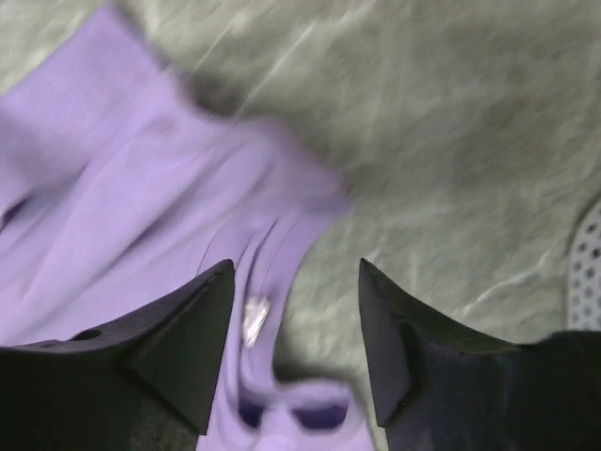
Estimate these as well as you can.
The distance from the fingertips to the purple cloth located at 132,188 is 0.10m.
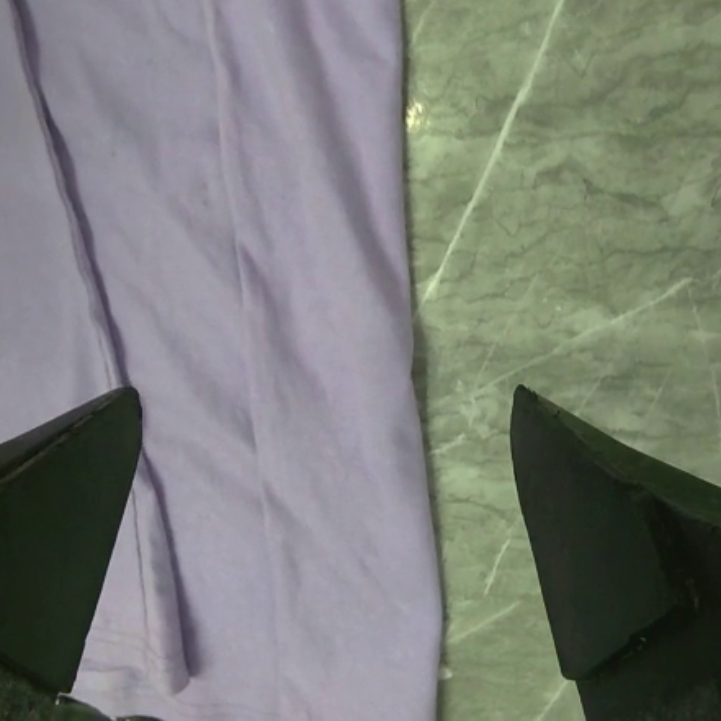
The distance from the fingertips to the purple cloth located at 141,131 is 0.19m.
